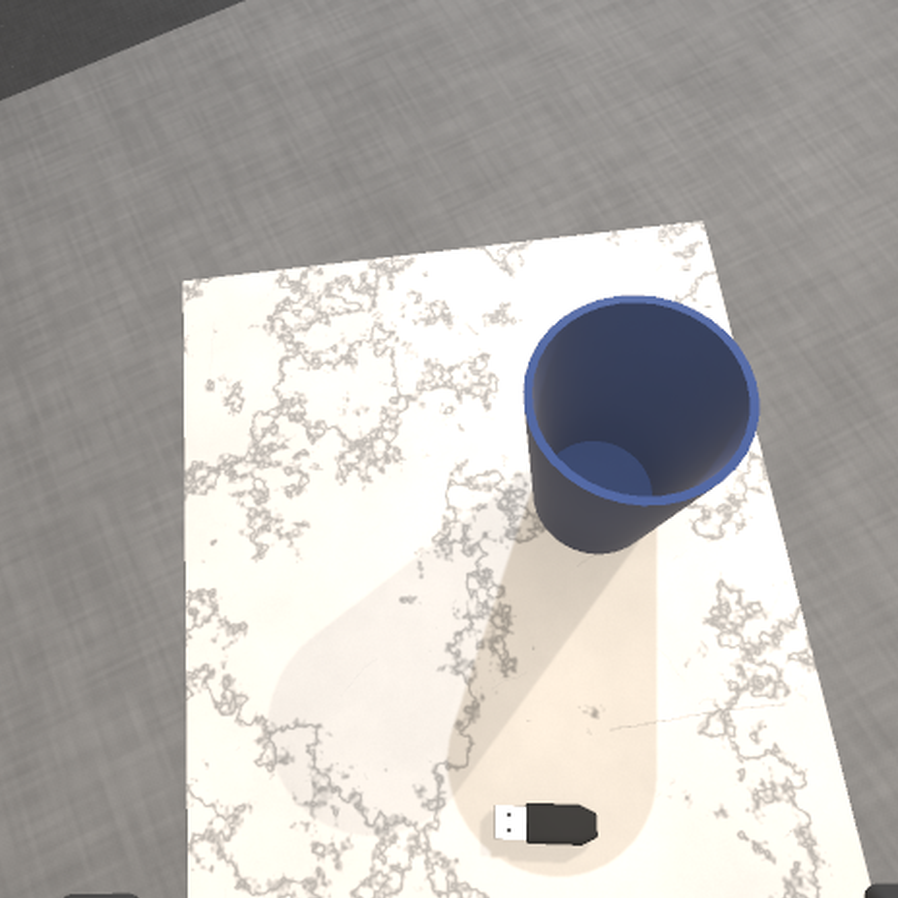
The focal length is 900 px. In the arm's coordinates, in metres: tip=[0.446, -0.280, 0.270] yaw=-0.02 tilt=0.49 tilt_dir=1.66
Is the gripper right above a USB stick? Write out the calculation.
USB stick: at (544, 823)
Spot straight below the gripper: (467, 836)
Offset right in the image ≈ 0.029 m
Offset up in the image ≈ 0.005 m
Image right, in the arm's axes = (cos(yaw), sin(yaw)) = (cos(-0.02), sin(-0.02)) = (1.000, -0.020)
Image up, in the arm's axes = (-sin(yaw), cos(yaw)) = (0.020, 1.000)
Move = offset right × image right + offset up × image up = 0.029 × (1.000, -0.020) + 0.005 × (0.020, 1.000) = (0.029, 0.004) m
Target = tip + move = (0.446, -0.280) + (0.029, 0.004) = (0.475, -0.276) m
Distance to move = √(0.029² + 0.004²) = 0.029 m
Lined up (within 0.02 m)? 0.029 ≥ 0.02, so no
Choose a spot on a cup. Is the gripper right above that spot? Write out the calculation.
Cup: at (633, 419)
Spot straight below the gripper: (467, 836)
Offset right in the image ≈ 0.075 m
Offset up in the image ≈ 0.160 m
Image right, in the arm's axes = (cos(yaw), sin(yaw)) = (cos(-0.02), sin(-0.02)) = (1.000, -0.020)
Image up, in the arm's axes = (-sin(yaw), cos(yaw)) = (0.020, 1.000)
Move = offset right × image right + offset up × image up = 0.075 × (1.000, -0.020) + 0.160 × (0.020, 1.000) = (0.078, 0.159) m
Target = tip + move = (0.446, -0.280) + (0.078, 0.159) = (0.524, -0.121) m
Distance to move = √(0.078² + 0.159²) = 0.177 m
Lined up (within 0.02 m)? 0.177 ≥ 0.02, so no
